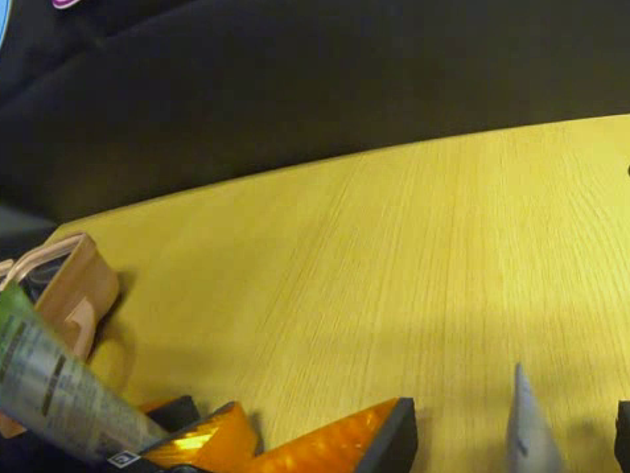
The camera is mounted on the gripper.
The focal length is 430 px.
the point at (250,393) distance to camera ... 0.245 metres
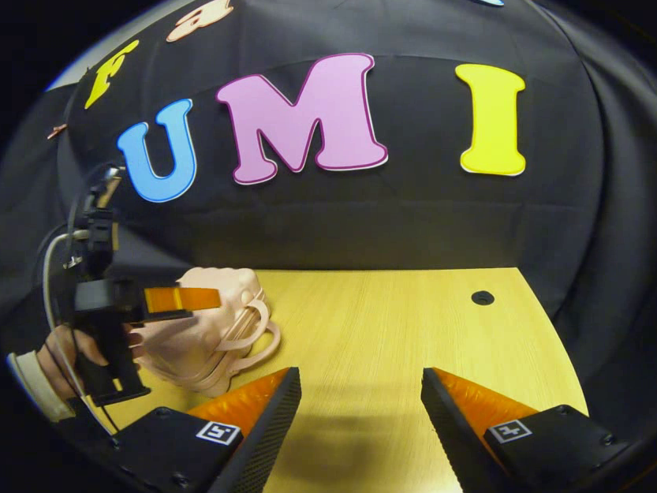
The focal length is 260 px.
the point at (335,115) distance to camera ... 0.454 metres
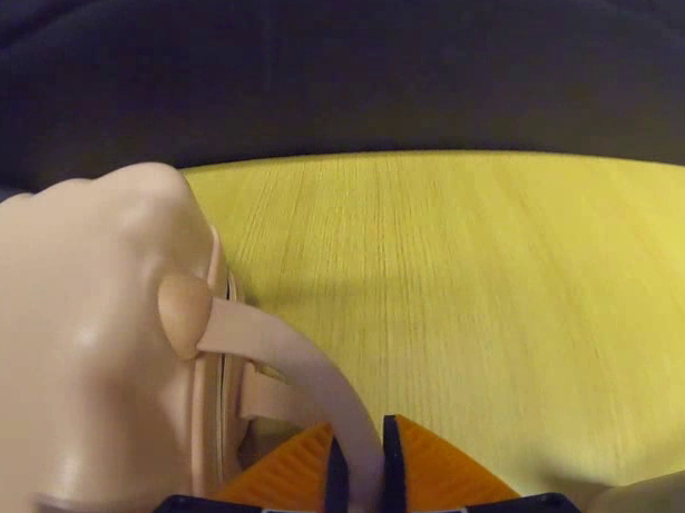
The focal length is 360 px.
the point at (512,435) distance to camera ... 0.172 metres
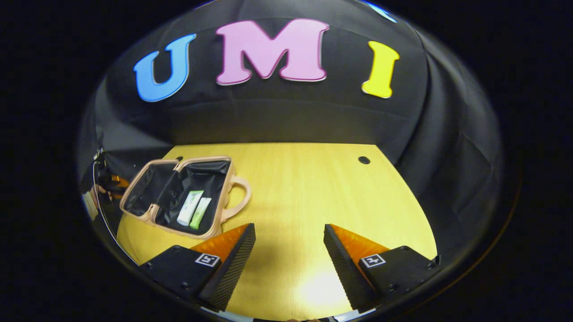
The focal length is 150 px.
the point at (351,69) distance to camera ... 0.360 metres
